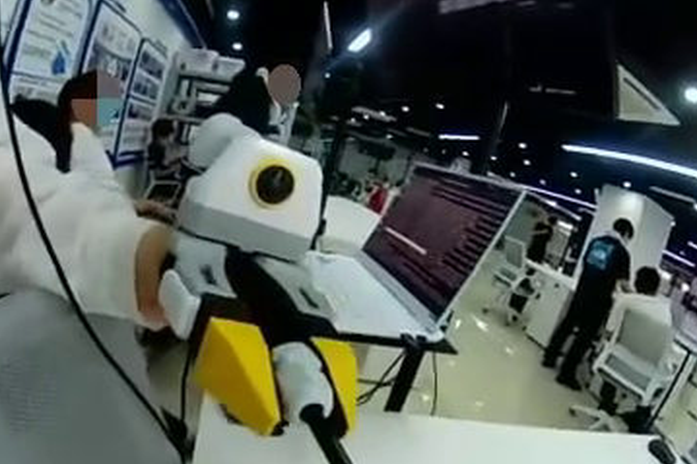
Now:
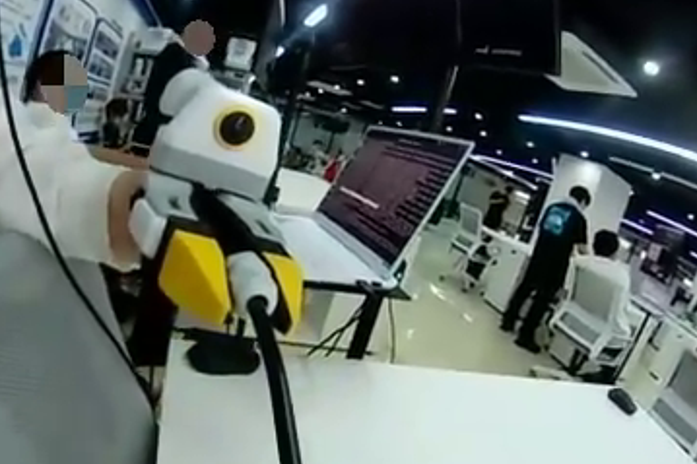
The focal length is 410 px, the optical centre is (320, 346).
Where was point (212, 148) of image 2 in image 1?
[248, 207]
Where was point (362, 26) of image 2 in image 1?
[408, 52]
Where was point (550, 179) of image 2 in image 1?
[593, 210]
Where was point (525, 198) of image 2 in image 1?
[568, 229]
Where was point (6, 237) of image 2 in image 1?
[25, 295]
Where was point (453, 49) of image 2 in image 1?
[502, 82]
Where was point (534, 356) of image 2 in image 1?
[574, 394]
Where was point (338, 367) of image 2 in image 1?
[377, 420]
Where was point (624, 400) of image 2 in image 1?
[663, 452]
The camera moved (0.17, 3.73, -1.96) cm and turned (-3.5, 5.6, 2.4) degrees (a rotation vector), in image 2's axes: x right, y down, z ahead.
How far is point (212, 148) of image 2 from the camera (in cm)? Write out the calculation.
Match in image 1: (248, 207)
Lens distortion: too large to triangulate
Depth by eye ≈ 21.8 cm
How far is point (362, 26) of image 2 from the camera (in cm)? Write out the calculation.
Match in image 1: (408, 52)
Lens distortion: too large to triangulate
Depth by eye ≈ 60.4 cm
